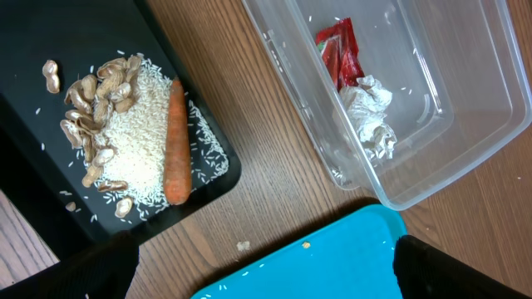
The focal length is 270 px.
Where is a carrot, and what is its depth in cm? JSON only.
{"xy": [178, 177], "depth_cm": 26.3}
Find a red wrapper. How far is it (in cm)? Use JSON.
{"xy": [337, 45], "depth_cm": 29.0}
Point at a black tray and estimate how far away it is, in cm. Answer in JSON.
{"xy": [72, 32], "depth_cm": 25.4}
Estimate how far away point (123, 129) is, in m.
0.268
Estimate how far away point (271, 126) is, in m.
0.312
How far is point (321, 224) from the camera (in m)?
0.342
